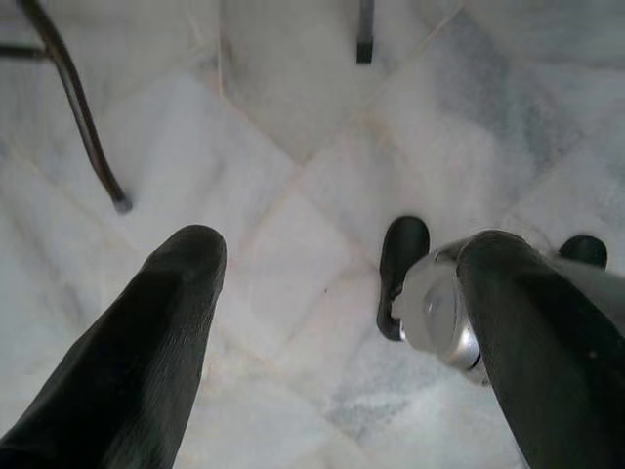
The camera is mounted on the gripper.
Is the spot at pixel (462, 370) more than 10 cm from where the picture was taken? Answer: yes
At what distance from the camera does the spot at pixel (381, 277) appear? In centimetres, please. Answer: 61 cm
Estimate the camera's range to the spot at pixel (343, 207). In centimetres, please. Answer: 61 cm
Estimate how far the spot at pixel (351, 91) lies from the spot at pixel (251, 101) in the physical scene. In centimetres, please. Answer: 15 cm
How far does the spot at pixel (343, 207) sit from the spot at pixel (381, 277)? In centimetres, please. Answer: 12 cm
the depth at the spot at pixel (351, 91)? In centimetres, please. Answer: 59 cm
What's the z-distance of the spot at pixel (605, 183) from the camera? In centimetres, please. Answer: 58 cm
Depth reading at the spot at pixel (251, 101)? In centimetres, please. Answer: 60 cm
